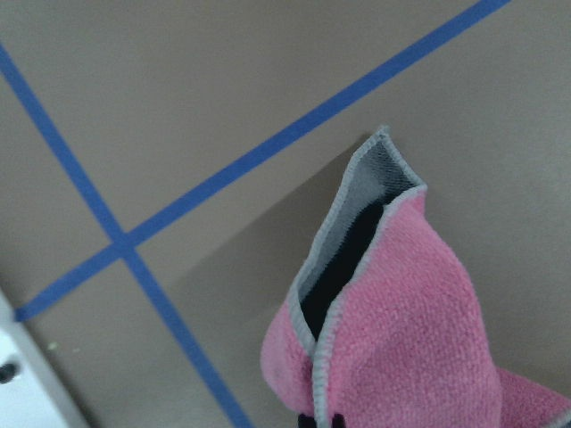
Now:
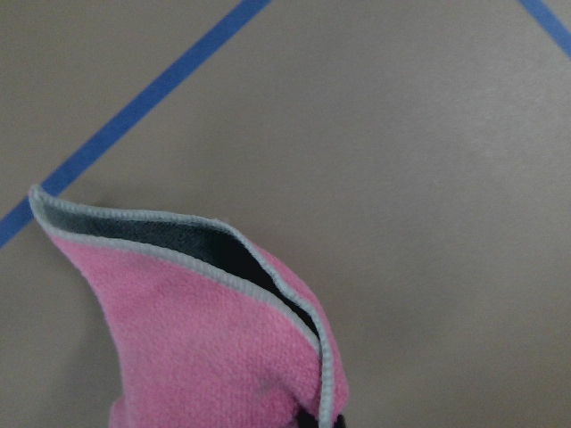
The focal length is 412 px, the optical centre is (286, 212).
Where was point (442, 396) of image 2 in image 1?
out of view
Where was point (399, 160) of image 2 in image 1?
out of view
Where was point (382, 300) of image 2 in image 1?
out of view
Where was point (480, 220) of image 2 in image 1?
out of view
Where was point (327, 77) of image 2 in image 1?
out of view
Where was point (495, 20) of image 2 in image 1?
out of view
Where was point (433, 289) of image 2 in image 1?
out of view
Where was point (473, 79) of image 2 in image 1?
out of view
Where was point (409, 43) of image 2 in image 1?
out of view
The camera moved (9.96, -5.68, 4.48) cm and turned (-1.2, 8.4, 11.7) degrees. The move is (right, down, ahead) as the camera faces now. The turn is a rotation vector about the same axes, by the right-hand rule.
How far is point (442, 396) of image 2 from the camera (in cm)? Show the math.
Same point in image 1: out of view, so can't triangulate
Depth ≈ 21.6 cm
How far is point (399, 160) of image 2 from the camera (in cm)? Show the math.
Same point in image 1: out of view, so can't triangulate
Depth ≈ 21.4 cm
